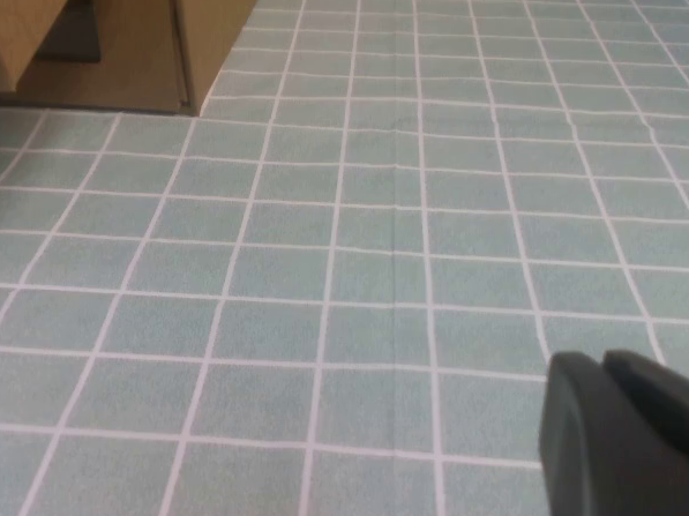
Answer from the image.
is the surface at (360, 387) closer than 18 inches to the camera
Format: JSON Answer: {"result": true}
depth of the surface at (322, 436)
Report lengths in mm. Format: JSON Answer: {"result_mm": 255}
